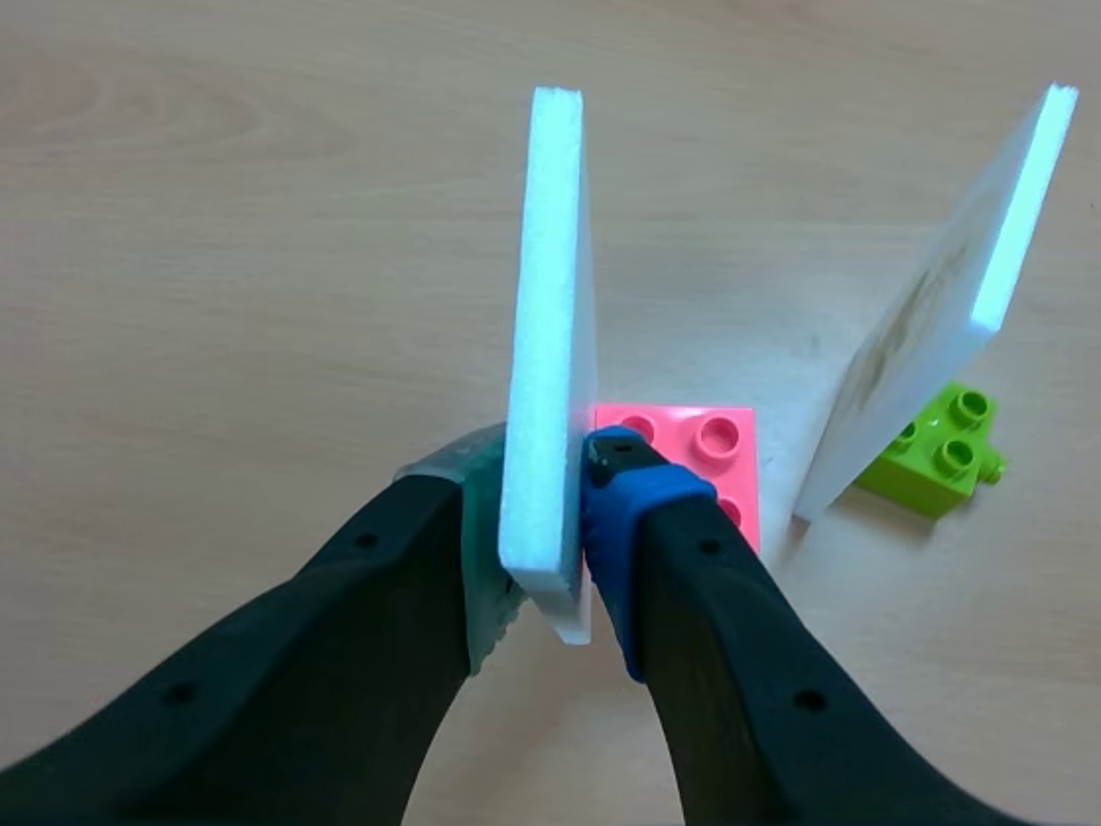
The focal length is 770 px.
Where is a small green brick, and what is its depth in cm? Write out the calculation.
Pixel: (930, 470)
Endpoints: (903, 504), (995, 407)
Apparent span = sqrt((995 - 903)**2 + (504 - 407)**2) = 134 px
Actual span ~ 3.7 cm
Depth = focal length * actual span / apparent span = 770 * 3.7 / 134 = 21.3 cm
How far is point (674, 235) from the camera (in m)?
0.26
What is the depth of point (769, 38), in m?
0.31
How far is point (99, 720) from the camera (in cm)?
5.9
